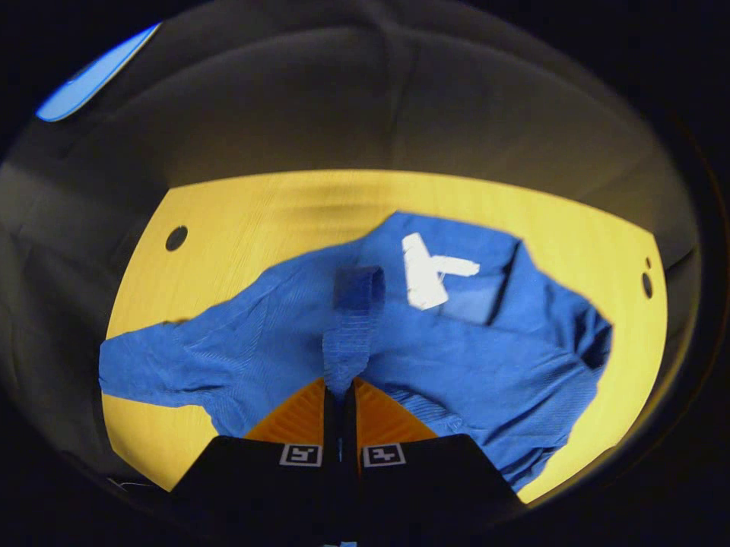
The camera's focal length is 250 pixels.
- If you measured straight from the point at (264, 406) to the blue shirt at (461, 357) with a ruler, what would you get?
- Approx. 20.6 centimetres.
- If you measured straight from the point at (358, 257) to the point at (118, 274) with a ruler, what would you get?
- Approx. 60.8 centimetres.
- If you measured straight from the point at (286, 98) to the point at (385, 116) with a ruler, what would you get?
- Approx. 10.8 centimetres.
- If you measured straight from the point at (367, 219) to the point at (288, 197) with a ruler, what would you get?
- Approx. 12.9 centimetres.
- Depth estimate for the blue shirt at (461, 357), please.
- Approx. 20.7 centimetres.
